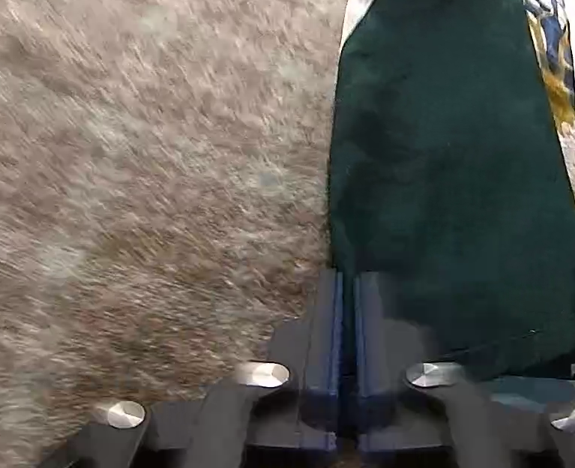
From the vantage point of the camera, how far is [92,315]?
0.107 meters

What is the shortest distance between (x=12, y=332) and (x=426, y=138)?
0.141 m

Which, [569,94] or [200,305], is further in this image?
[569,94]

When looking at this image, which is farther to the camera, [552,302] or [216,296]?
[552,302]

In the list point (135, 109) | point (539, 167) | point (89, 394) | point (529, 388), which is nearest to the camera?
point (89, 394)

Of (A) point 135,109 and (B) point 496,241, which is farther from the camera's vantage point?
(B) point 496,241

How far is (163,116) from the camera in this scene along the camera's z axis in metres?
0.126

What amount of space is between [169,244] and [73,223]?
0.085 ft

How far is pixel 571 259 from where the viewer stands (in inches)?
6.32

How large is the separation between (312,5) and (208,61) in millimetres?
51

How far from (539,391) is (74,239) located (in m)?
0.162

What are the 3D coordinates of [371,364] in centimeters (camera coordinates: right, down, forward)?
(1.5, 2.5, 8.4)

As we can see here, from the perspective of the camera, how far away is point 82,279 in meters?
0.108

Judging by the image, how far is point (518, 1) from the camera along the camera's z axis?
19.8cm

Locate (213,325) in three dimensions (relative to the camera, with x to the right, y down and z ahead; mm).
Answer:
(-19, 24, 117)

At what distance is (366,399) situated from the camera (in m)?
0.076

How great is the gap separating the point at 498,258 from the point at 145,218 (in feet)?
0.381

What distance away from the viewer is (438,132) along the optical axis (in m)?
0.155

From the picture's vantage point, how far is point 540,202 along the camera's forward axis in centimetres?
16.3

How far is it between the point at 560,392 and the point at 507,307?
47mm

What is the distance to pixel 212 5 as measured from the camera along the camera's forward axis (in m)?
0.142

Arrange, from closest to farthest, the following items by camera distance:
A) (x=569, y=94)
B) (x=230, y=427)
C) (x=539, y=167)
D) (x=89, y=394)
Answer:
(x=230, y=427), (x=89, y=394), (x=539, y=167), (x=569, y=94)

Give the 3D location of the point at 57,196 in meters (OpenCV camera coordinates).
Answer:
(-0.061, -0.008, 0.111)
